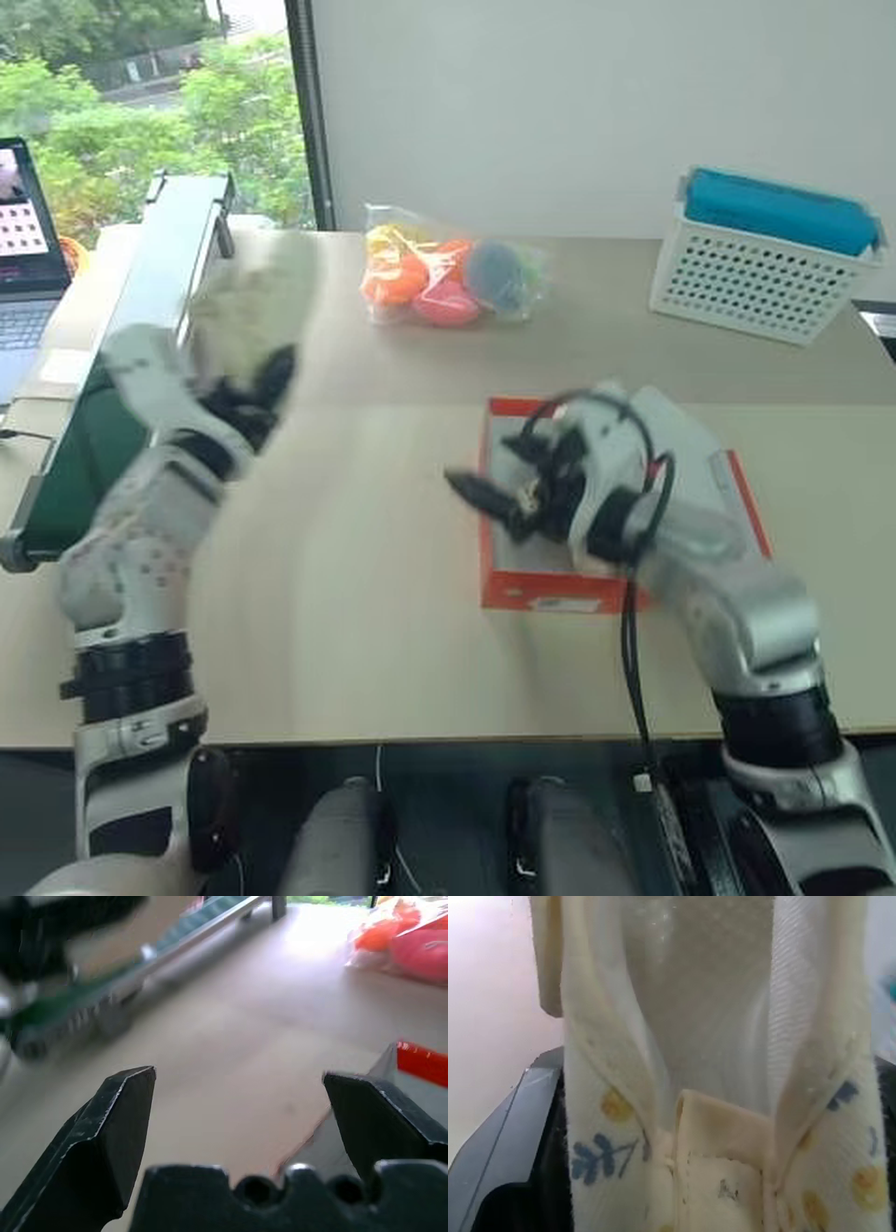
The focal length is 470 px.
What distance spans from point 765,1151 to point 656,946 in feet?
0.195

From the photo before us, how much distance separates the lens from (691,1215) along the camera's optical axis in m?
0.076

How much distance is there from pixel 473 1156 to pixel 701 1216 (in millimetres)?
36

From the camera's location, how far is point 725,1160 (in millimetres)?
81

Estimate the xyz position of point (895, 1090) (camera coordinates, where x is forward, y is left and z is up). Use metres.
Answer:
(0.076, -0.036, -0.004)

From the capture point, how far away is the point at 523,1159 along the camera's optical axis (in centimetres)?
6.2

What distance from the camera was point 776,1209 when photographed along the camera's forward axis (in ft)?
0.239

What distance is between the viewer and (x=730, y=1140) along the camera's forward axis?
81 mm

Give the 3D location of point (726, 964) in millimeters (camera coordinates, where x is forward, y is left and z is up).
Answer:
(114, -13, 24)

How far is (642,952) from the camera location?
0.113 meters

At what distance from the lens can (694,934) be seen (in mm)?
113

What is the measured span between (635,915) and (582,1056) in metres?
0.061

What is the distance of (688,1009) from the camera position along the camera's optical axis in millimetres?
114

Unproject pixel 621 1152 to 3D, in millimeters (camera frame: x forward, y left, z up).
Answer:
(63, 7, -12)

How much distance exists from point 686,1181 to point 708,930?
0.063m

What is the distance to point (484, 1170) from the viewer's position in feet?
0.201
